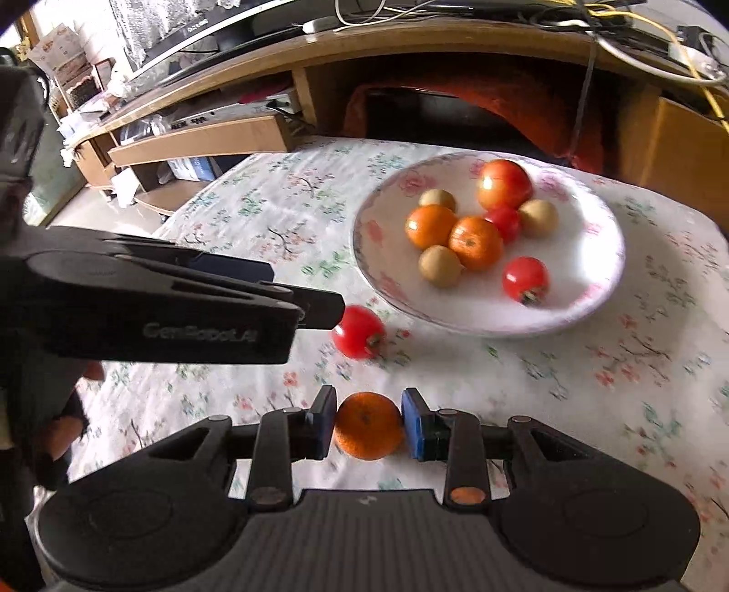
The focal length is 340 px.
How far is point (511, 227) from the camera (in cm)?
19.9
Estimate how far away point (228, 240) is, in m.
0.290
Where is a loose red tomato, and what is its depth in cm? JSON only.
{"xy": [357, 338], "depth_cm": 18.0}
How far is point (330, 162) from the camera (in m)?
0.349
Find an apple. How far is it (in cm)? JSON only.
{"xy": [503, 185], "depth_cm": 20.5}
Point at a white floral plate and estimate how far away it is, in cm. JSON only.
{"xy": [587, 301], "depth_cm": 15.1}
